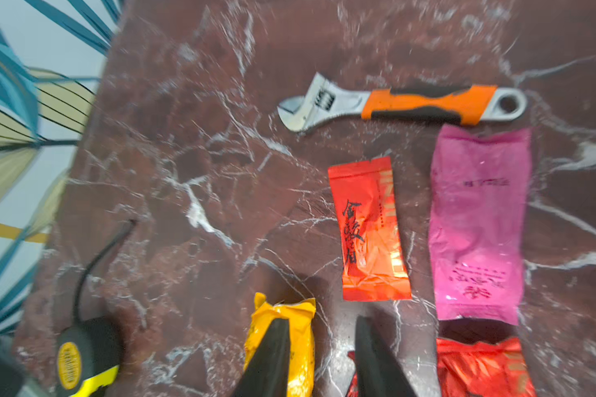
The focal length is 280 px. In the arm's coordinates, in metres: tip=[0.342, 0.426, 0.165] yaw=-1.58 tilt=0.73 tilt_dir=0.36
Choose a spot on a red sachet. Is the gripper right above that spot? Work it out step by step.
Red sachet: pixel (375, 278)
Where the gripper would land: (374, 277)
Offset right in the picture ≈ 0.000 m
Offset up in the picture ≈ -0.001 m
Picture right, in the arm's axes = (cos(yaw), sin(yaw)) = (cos(-1.58), sin(-1.58)) = (-0.009, -1.000)
Picture up, in the arm's axes = (-sin(yaw), cos(yaw)) = (1.000, -0.009)
Move = offset right × picture right + offset up × picture up = 0.000 × (-0.009, -1.000) + (-0.001) × (1.000, -0.009) = (-0.001, 0.000) m
New position = tip + move = (0.342, 0.426) + (-0.001, 0.000) = (0.341, 0.426) m
Distance to move = √((-0.001)² + 0.000²) = 0.001 m
Lined up (within 0.02 m)? 0.001 < 0.02, so yes
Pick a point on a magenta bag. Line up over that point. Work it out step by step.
Magenta bag: pixel (479, 169)
Where the gripper would land: (374, 277)
Offset right in the picture ≈ 0.074 m
Offset up in the picture ≈ 0.072 m
Picture right, in the arm's axes = (cos(yaw), sin(yaw)) = (cos(-1.58), sin(-1.58)) = (-0.009, -1.000)
Picture up, in the arm's axes = (-sin(yaw), cos(yaw)) = (1.000, -0.009)
Move = offset right × picture right + offset up × picture up = 0.074 × (-0.009, -1.000) + 0.072 × (1.000, -0.009) = (0.071, -0.075) m
New position = tip + move = (0.342, 0.426) + (0.071, -0.075) = (0.413, 0.351) m
Distance to move = √(0.071² + (-0.075)²) = 0.103 m
Lined up already (within 0.02 m)? 0.103 ≥ 0.02, so no
